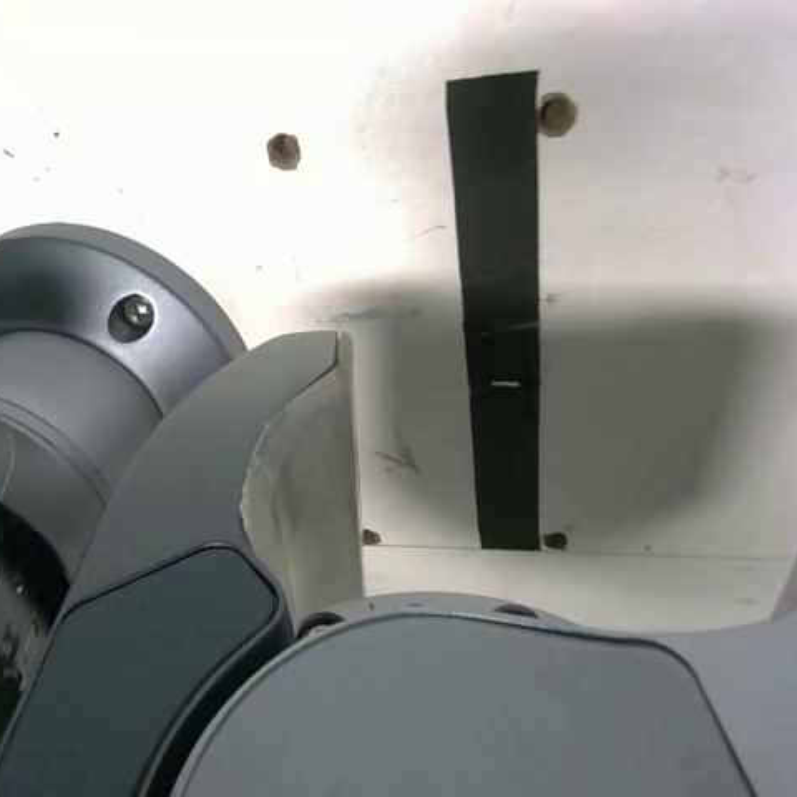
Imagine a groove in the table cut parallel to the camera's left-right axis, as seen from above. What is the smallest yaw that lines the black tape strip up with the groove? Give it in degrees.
83

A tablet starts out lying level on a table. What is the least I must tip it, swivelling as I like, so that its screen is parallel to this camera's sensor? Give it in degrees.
35

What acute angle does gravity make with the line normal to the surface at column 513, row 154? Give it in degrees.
0

